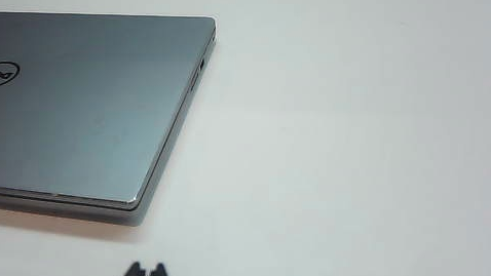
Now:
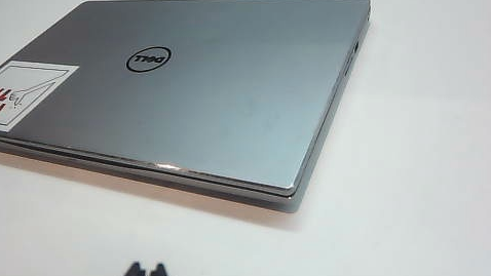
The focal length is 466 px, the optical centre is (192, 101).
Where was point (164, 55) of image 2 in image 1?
[12, 71]
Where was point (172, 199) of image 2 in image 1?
[15, 222]
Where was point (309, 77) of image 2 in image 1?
[157, 93]
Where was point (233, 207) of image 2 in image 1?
[79, 225]
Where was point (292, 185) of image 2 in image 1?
[134, 198]
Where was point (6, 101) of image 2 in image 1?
out of view
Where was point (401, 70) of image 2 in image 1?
[239, 85]
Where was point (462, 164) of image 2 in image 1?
[285, 169]
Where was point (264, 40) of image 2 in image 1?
[117, 57]
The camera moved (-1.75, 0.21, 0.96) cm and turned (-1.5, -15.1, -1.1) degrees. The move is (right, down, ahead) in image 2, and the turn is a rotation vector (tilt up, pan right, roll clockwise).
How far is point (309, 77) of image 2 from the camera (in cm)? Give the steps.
In image 1: (157, 93)
Lens distortion: small
Without the rotation = (157, 93) rotated by (1.5, 15.1, 1.1) degrees = (281, 81)
Parallax in x = 281 - 309 = -28 px
Pixels from centre = 281 - 192 = 89 px
Depth = (focal length × move right - pixels from centre × move ahead) / parallax = (466 × (-1.75) - 89 × 0.96) / (-28) = (-815.5 - 85.44) / (-28) = -900.94 / (-28) = 32.2 cm
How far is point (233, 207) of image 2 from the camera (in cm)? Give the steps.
In image 1: (79, 225)
Lens distortion: small
Without the rotation = (79, 225) rotated by (1.5, 15.1, 1.1) degrees = (202, 208)
Parallax in x = 202 - 233 = -31 px
Pixels from centre = 202 - 192 = 10 px
Depth = (focal length × move right - pixels from centre × move ahead) / parallax = (466 × (-1.75) - 10 × 0.96) / (-31) = (-815.5 - 9.6) / (-31) = -825.1 / (-31) = 26.6 cm
